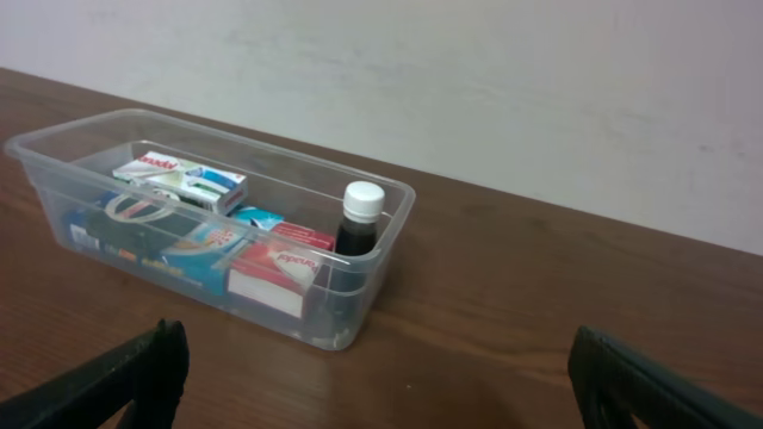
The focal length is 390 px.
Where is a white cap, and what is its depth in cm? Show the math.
Location: (364, 192)
Endpoints: (360, 222), (366, 182)
Size in the image = sqrt((366 - 360)**2 + (222 - 182)**2) = 40 px
Physical size ~ 3.1 cm
Distance = focal length * physical size / size in the image = 390 * 3.1 / 40 = 30.2 cm
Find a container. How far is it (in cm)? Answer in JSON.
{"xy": [62, 179], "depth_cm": 30.2}
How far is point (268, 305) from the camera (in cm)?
29.3
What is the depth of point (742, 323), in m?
0.40
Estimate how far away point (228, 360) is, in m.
0.28
